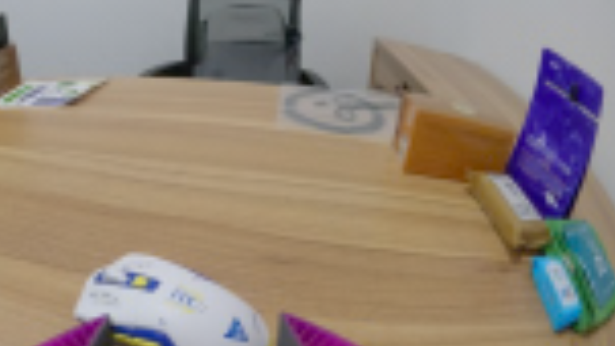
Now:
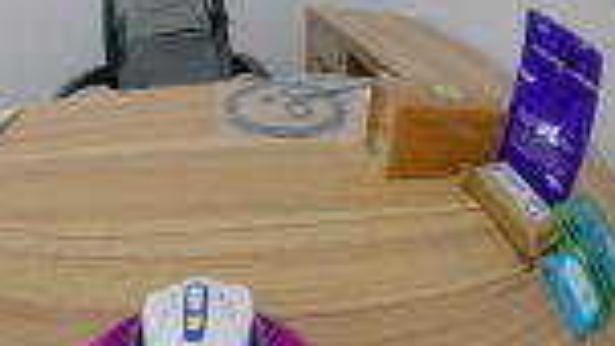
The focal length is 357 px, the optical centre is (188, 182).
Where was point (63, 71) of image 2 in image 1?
[142, 61]
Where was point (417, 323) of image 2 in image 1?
[405, 267]
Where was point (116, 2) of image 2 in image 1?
[200, 5]
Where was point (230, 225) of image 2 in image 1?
[272, 179]
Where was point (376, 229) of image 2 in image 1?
[385, 201]
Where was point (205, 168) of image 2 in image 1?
[261, 141]
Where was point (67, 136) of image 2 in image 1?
[150, 104]
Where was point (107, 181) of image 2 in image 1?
[182, 138]
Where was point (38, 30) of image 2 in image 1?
[123, 19]
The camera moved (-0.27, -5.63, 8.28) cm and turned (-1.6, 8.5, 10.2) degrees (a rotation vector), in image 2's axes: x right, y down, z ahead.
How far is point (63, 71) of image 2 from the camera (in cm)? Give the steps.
In image 1: (142, 61)
Lens distortion: too large to triangulate
Depth ≈ 159.1 cm
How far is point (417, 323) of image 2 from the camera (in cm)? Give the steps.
In image 1: (405, 267)
Lens distortion: too large to triangulate
Depth ≈ 17.4 cm
